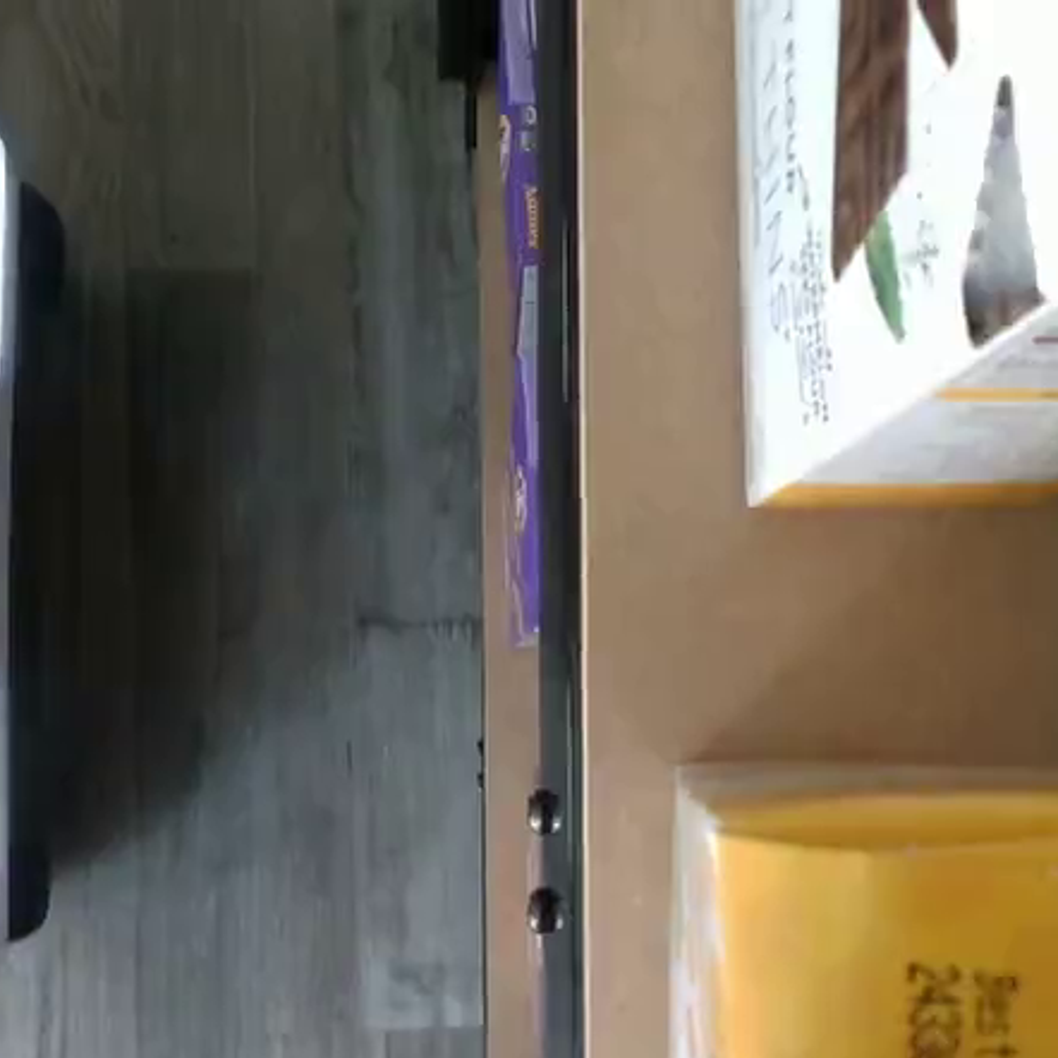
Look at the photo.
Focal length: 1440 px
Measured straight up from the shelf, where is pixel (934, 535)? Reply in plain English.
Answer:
Its height is 0.0 centimeters.
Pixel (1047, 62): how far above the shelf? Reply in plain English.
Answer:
Its height is 13.4 centimeters.
